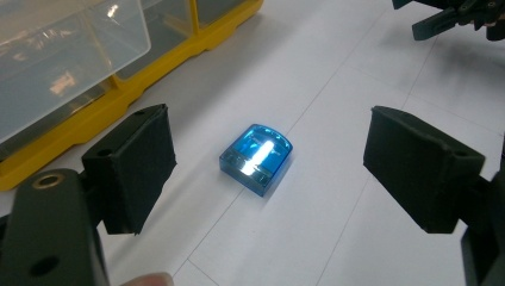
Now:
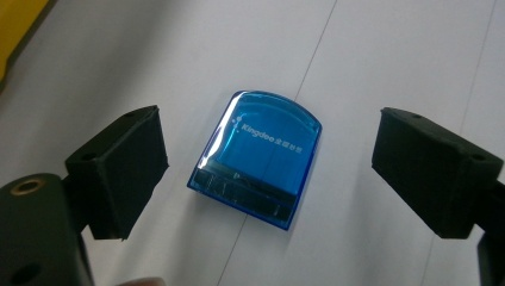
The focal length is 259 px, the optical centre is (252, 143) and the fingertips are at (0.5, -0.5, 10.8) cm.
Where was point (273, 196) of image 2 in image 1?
[261, 170]
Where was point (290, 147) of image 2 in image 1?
[274, 152]
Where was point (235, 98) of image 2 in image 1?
[251, 125]
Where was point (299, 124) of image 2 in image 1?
[281, 143]
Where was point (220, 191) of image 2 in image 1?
[234, 162]
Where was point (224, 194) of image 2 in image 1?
[236, 164]
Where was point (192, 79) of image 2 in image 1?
[229, 118]
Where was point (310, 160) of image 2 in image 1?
[283, 160]
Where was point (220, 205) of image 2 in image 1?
[230, 179]
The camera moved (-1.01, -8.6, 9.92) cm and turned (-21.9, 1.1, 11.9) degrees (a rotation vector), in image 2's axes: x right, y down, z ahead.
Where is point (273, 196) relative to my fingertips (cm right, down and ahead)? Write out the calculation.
Match in image 1: (261, 170)
Lens distortion: small
With the camera's turn undone = (261, 170) rotated by (21.9, -1.1, -11.9) degrees = (251, 68)
Disparity in y = 68 - 196 = -128 px
Pixels from centre = 68 - 143 = -75 px
Depth = (focal length × move down - pixels from centre × move ahead) / disparity = (259 × (-8.6) - (-75) × 9.92) / (-128) = (-2227.4 - (-744)) / (-128) = -1483.4 / (-128) = 11.6 cm
Right of the camera = (x - centre x) × depth / focal length = (273 - 252) × 11.6 / 259 = 0.9 cm
Down from the camera = (y - centre y) × depth / focal length = (196 - 143) × 11.6 / 259 = 2.4 cm
Offset = (right, down, depth) - fingertips = (0.9, 2.4, 11.6) - (0.5, -0.5, 10.8) = (0.4, 2.9, 0.8) cm
Would the fingertips close on that exact spot? no
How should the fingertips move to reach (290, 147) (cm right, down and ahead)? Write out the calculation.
Match in image 1: (274, 152)
Lens distortion: small
With the camera's turn undone = (274, 152) rotated by (21.9, -1.1, -11.9) degrees = (261, 45)
Disparity in y = 45 - 147 = -102 px
Pixels from centre = 45 - 143 = -98 px
Depth = (focal length × move down - pixels from centre × move ahead) / disparity = (259 × (-8.6) - (-98) × 9.92) / (-102) = (-2227.4 - (-972.16)) / (-102) = -1255.24 / (-102) = 12.3 cm
Right of the camera = (x - centre x) × depth / focal length = (290 - 252) × 12.3 / 259 = 1.8 cm
Down from the camera = (y - centre y) × depth / focal length = (147 - 143) × 12.3 / 259 = 0.2 cm
Offset = (right, down, depth) - fingertips = (1.8, 0.2, 12.3) - (0.5, -0.5, 10.8) = (1.3, 0.7, 1.5) cm
Would the fingertips close on that exact spot? maybe
